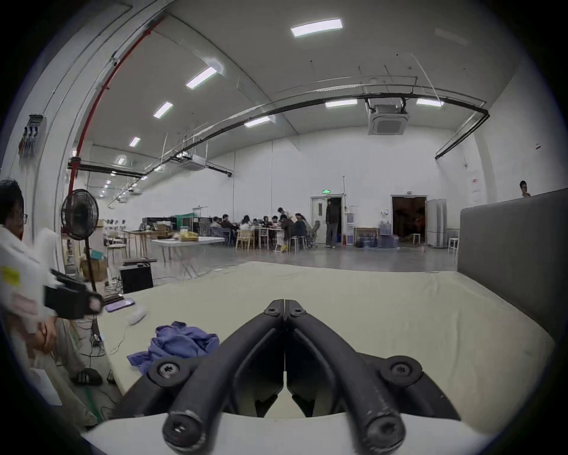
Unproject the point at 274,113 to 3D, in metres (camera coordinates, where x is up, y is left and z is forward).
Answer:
(2.940, 0.247, 3.676)

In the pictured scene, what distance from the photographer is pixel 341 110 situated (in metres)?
5.346

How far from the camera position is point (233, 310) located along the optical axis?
2.245 ft

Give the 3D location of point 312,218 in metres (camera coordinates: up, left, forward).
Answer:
(0.423, -1.290, 7.438)

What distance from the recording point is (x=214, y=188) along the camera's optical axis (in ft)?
31.725

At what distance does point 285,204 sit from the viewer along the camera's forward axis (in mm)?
7859

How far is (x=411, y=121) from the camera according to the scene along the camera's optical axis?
492.3cm

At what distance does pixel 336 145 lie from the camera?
679.4cm

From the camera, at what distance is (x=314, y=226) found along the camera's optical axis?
591.1cm

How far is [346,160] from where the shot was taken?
666.2cm

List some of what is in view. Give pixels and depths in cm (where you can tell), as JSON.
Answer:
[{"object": "grey panel", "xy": [516, 245]}, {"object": "shirt", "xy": [181, 341], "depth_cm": 30.7}, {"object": "standing fan", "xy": [80, 215]}]

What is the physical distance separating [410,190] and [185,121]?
979.9 cm

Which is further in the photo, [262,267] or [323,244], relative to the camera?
[323,244]

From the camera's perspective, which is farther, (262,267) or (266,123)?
(266,123)

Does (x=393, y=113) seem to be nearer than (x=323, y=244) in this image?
Yes

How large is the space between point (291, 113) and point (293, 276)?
676.5 centimetres

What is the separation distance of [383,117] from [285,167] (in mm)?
5432

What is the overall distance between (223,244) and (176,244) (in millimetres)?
5735
